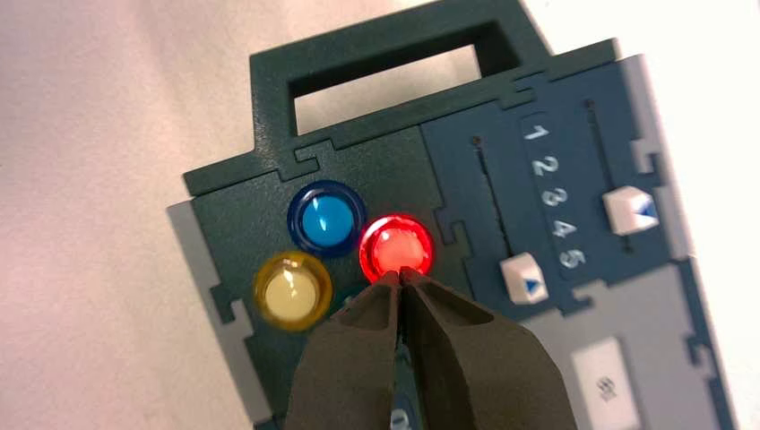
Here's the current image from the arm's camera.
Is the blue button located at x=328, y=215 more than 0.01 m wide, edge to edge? Yes
